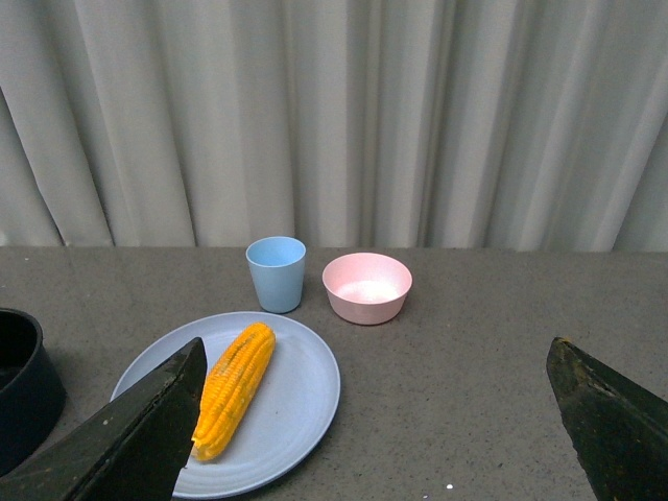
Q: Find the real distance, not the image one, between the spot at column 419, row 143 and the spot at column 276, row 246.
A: 27 centimeters
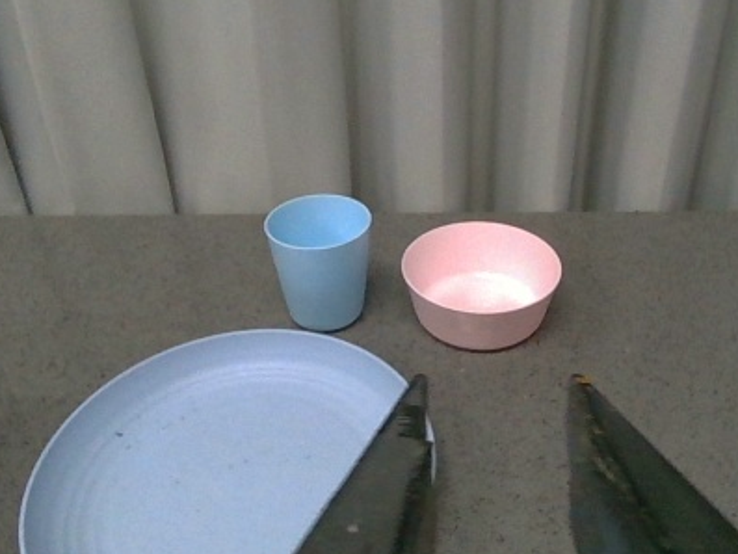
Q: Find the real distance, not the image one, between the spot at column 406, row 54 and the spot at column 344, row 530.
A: 61 centimeters
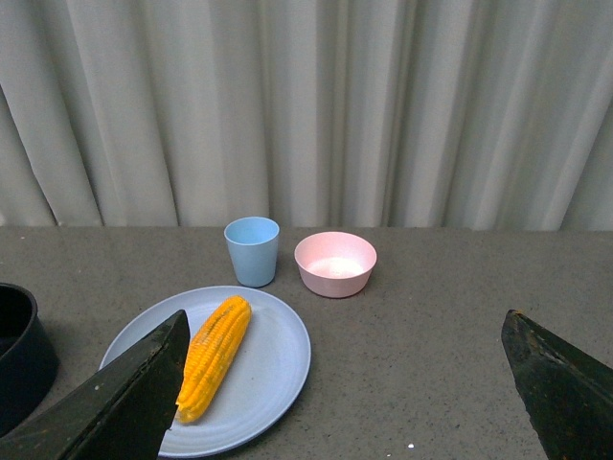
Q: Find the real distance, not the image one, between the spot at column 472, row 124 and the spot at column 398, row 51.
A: 19 centimeters
